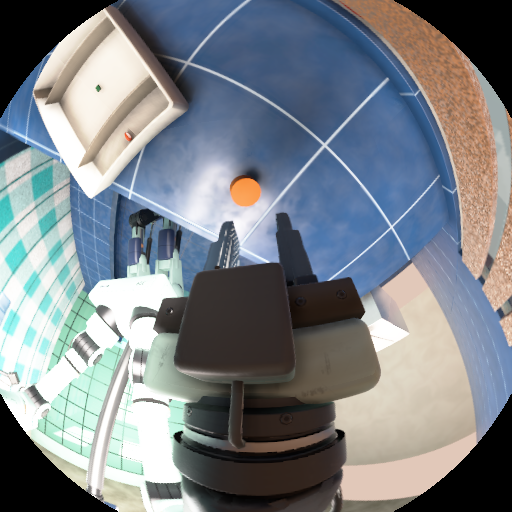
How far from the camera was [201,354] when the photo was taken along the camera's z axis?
0.037m

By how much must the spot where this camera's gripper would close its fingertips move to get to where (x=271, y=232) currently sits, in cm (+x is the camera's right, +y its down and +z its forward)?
(2.3, -1.2, 11.0)

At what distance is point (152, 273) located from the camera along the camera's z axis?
5.076 ft

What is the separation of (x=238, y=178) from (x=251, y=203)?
0.114 ft

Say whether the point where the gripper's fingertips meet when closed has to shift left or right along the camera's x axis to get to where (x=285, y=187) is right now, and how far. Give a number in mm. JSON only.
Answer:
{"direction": "right", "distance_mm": 38}

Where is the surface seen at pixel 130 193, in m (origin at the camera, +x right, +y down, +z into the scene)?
(-0.195, -0.097, 0.211)

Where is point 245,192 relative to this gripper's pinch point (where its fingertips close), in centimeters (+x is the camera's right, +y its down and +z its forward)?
(-1.3, -5.1, 4.1)

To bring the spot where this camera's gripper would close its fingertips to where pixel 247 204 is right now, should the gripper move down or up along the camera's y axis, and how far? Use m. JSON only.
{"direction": "up", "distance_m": 0.039}

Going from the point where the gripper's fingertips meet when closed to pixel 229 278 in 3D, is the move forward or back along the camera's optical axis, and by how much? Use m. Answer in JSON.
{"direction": "back", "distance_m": 0.102}

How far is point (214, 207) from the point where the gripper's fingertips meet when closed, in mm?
110

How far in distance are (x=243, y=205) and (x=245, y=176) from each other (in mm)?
36

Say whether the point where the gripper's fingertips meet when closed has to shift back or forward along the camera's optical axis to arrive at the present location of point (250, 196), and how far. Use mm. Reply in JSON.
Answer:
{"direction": "forward", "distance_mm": 45}

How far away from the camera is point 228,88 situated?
0.131 metres

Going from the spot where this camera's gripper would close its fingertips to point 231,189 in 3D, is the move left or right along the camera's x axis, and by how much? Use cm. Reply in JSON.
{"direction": "left", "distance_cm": 2.9}

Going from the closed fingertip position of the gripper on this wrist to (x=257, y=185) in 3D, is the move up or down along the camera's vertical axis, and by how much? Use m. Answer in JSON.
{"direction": "up", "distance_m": 0.059}

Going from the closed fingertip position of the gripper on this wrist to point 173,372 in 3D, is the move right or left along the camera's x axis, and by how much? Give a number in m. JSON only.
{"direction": "left", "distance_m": 0.032}

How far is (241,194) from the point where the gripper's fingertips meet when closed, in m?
0.067

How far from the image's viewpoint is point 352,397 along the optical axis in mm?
2083

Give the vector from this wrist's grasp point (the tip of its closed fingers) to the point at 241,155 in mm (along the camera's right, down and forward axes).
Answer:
(-18, -99, 32)

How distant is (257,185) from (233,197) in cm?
3.2
